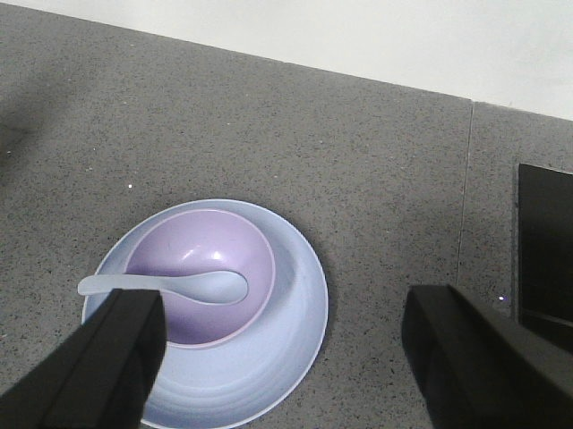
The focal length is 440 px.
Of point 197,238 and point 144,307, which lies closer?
point 144,307

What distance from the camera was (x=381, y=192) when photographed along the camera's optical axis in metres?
0.514

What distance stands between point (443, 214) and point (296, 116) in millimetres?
224

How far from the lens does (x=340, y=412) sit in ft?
1.224

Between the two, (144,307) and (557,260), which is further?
(557,260)

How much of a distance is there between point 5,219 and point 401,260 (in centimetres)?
42.4

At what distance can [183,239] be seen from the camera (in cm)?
43.1

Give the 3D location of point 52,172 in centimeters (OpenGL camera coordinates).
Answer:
(-27.5, 3.3, -52.3)

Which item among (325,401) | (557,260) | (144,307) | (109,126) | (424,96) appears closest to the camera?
(144,307)

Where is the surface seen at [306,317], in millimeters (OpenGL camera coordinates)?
(18, -109, -409)

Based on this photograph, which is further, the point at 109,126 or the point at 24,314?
the point at 109,126

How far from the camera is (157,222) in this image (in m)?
0.454

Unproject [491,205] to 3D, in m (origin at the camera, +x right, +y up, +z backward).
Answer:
(0.231, -0.006, -0.507)

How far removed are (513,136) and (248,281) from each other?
0.390m

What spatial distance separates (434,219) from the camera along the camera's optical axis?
0.493 metres

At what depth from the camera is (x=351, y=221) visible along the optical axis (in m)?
0.489

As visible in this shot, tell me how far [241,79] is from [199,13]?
0.112 metres

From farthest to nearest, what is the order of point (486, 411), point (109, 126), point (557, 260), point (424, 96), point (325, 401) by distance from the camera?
point (424, 96) > point (109, 126) > point (557, 260) > point (325, 401) > point (486, 411)

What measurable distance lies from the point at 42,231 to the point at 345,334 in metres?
0.331

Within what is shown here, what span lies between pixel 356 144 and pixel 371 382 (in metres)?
0.285

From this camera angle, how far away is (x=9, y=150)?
542 millimetres

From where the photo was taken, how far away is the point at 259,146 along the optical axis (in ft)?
1.818

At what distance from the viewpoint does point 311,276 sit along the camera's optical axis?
423mm
